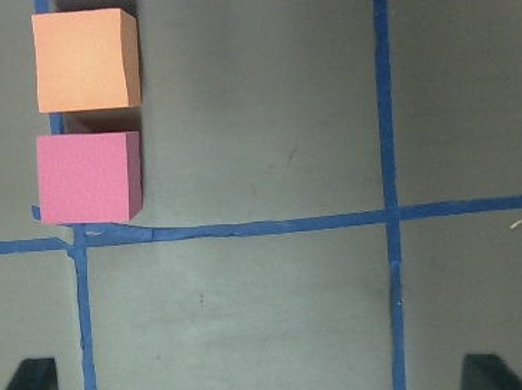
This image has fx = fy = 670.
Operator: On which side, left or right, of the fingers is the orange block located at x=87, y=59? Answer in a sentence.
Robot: I'm going with left.
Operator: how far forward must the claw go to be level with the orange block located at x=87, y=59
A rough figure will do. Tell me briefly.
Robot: Around 12 inches to go.
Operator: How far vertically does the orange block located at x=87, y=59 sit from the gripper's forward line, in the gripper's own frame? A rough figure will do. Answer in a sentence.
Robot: That's 3 inches up, gripper frame.
